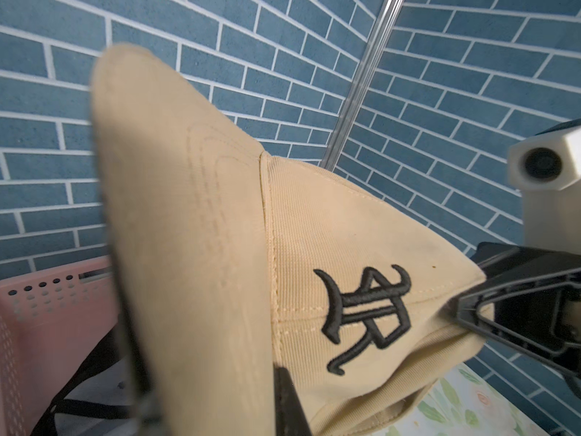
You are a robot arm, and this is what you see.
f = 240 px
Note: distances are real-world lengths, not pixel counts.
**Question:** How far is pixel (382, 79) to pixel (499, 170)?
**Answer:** Approximately 31.6 centimeters

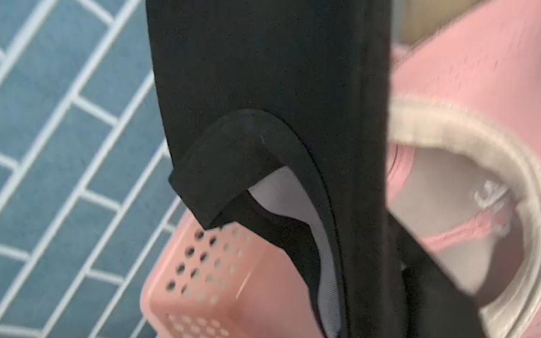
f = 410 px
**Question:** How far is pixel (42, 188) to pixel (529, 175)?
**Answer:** Approximately 34.7 centimeters

